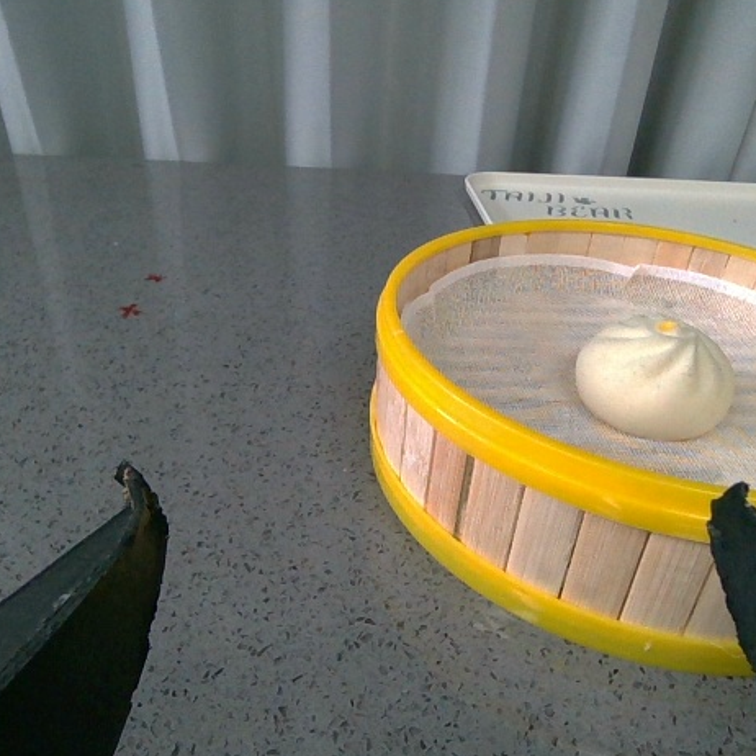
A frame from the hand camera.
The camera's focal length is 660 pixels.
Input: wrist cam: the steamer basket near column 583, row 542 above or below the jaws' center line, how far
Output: down 67 millimeters
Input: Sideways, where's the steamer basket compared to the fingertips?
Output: right 50 millimeters
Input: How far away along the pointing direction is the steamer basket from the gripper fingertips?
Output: 60 millimeters
